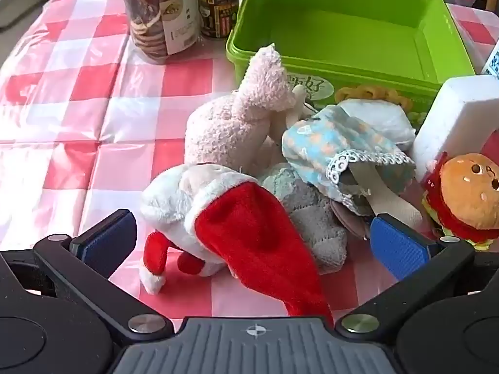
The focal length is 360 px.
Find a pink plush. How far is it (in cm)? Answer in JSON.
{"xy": [228, 130], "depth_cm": 26.4}
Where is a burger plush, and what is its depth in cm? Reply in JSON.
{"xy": [468, 198], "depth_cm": 22.7}
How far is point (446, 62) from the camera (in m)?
0.378
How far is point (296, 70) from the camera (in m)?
0.314
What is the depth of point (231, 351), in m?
0.053
